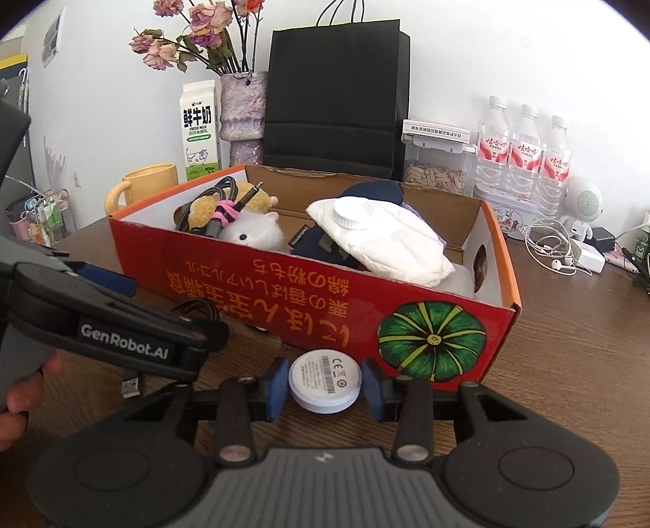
Estimate depth: the spot at pixel [289, 217]. (Unit: centimeters)
40.4

Compare the depth of the spot at pixel [382, 78] and the spot at pixel [206, 291]. Which is farther?
spot at pixel [382, 78]

Which sits further from the lens, the spot at pixel [330, 161] or the spot at pixel [300, 219]?
spot at pixel [330, 161]

Tell me how far into the scene the spot at pixel [345, 135] sits, measured from the camera. (Unit: centimeters)
46.1

how far away is the spot at pixel [529, 153] from the camera in this shot
(Unit: centimeters)
39.0

From the spot at pixel [529, 153], how far is the spot at pixel [382, 78]? (Unit: centimeters)
27.7

how far between the spot at pixel [345, 135] and the spot at pixel [289, 217]
(Unit: centimeters)
19.1

